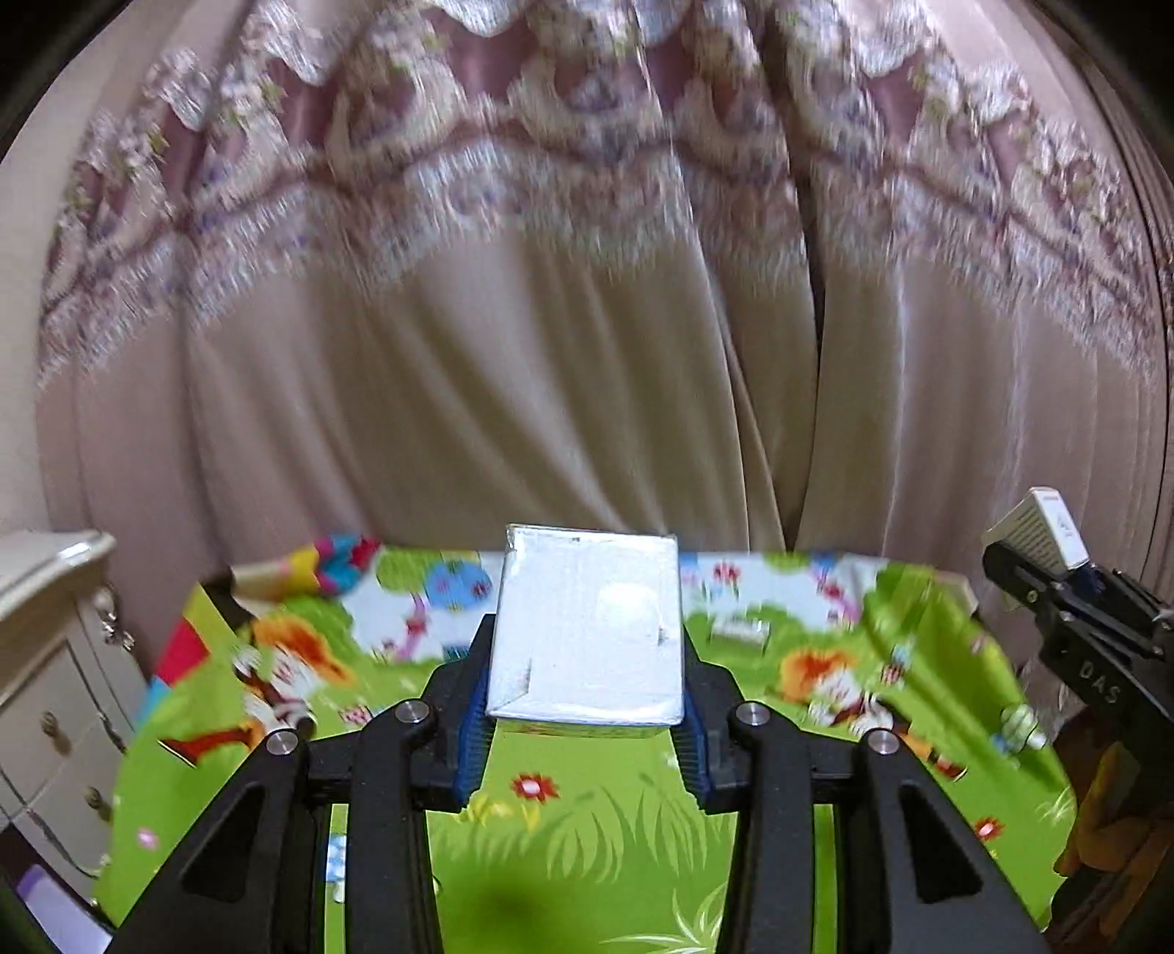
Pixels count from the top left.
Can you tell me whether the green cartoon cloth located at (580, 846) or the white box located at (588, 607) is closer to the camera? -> The white box is closest.
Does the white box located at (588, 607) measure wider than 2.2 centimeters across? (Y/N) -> Y.
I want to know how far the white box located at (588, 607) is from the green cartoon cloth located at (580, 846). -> Close to 27.9 centimeters.
